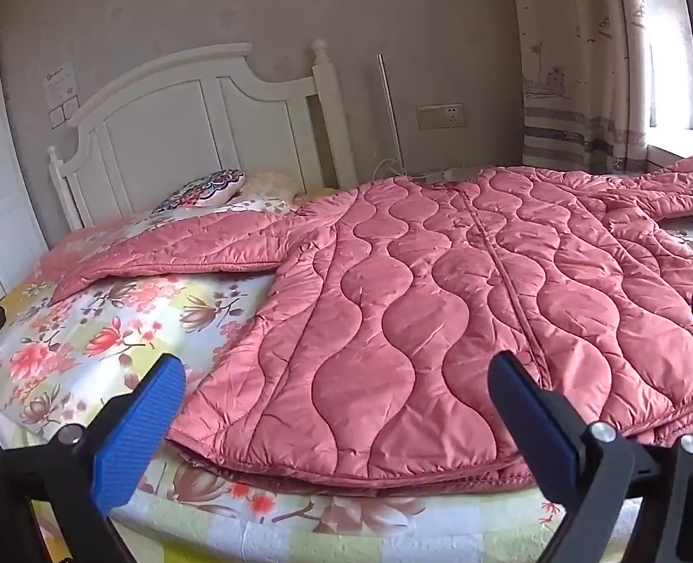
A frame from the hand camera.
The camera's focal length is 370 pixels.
What's the z-distance of the floral sheet at pixel column 114, row 333 from the camera?
I'd say 39.1 centimeters.
If you measured from the camera, would the white headboard at pixel column 196, row 125 or the point at column 431, row 15 be closer?
Looks like the point at column 431, row 15.
hey which is further back, the point at column 440, row 428 or the point at column 480, row 183
I'd go with the point at column 480, row 183.
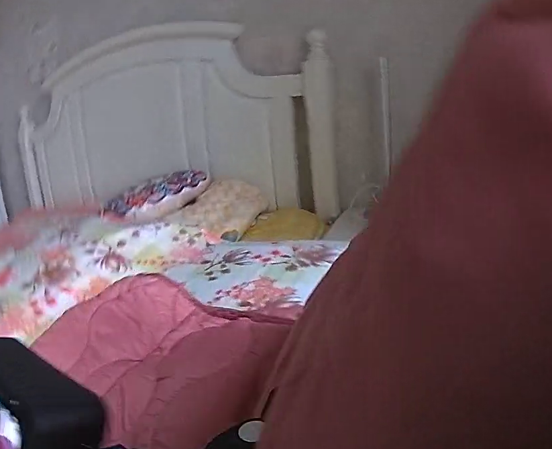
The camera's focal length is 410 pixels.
What's the z-distance of the white headboard at pixel column 165, row 106 from the camera?
I'd say 137.8 centimeters.
hey which is further back, the point at column 410, row 105 or the point at column 72, row 110
I'd go with the point at column 72, row 110.
